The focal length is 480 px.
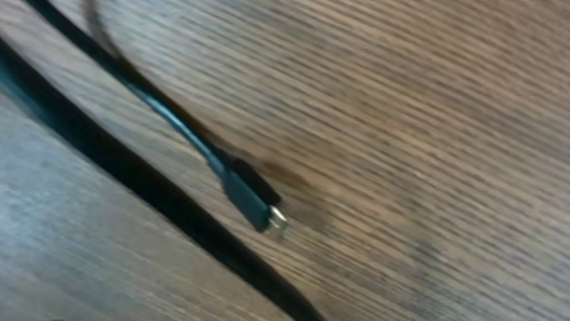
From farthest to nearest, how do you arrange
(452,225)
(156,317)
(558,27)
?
(156,317)
(452,225)
(558,27)

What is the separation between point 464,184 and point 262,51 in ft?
0.253

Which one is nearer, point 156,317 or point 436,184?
point 436,184

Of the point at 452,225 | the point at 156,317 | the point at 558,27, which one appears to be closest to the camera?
the point at 558,27

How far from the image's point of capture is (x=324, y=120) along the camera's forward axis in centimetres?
15.6

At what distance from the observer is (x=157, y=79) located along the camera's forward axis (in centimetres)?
16.4

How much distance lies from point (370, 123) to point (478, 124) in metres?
0.033

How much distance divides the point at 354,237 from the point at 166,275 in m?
0.074

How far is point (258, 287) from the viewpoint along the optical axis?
17.6cm

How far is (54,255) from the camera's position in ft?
0.627

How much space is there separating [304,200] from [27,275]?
0.122 m

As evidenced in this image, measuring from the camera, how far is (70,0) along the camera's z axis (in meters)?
0.163

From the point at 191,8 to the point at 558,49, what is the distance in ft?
0.366

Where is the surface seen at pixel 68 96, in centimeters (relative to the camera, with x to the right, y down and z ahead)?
(-7.8, -2.3, 17.3)

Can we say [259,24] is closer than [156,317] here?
Yes

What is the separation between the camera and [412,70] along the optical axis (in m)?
0.147

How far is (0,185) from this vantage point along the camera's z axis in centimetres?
18.8

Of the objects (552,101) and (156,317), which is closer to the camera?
(552,101)

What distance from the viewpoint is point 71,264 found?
19.1 centimetres

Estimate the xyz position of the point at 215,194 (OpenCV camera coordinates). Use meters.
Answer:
(-0.025, 0.012, 0.170)

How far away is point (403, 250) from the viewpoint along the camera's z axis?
16.2 centimetres

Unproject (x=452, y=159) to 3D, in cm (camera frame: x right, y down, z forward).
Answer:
(5.3, 0.0, 15.1)

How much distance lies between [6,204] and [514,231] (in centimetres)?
18.8
